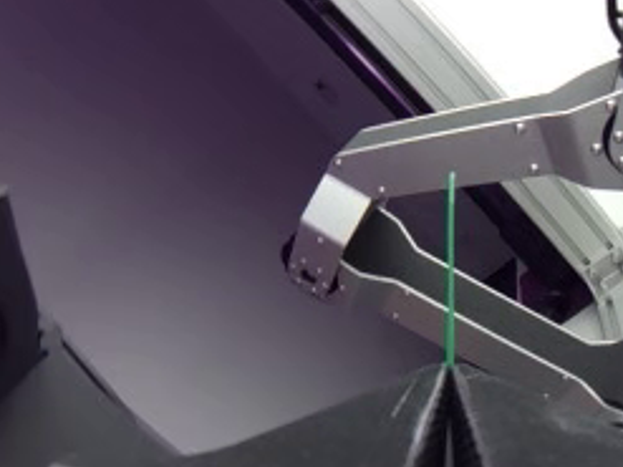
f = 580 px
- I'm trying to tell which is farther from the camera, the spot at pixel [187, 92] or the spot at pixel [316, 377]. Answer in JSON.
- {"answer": "spot at pixel [187, 92]"}
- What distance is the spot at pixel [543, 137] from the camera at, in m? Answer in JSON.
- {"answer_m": 0.3}
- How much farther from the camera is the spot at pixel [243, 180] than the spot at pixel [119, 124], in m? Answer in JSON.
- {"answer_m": 0.3}
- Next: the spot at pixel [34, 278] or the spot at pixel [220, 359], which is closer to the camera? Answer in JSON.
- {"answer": "spot at pixel [34, 278]"}
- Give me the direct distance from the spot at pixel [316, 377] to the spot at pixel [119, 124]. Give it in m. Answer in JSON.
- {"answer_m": 1.0}
